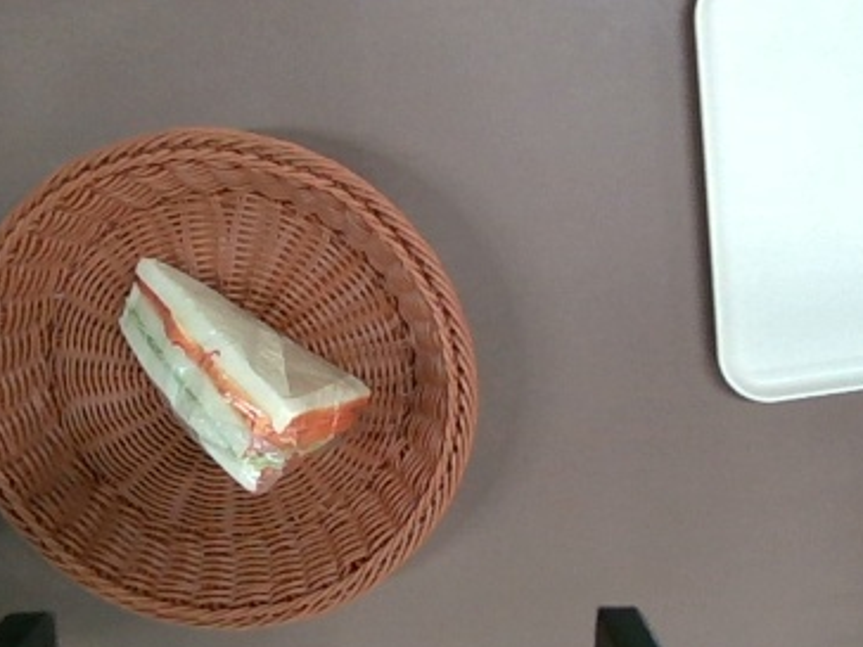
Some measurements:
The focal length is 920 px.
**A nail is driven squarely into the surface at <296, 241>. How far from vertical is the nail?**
Around 6 degrees

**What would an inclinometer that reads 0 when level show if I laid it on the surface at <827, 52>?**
Around 0 degrees

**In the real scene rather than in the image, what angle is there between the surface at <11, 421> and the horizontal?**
Around 63 degrees

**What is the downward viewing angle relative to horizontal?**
Around 76 degrees

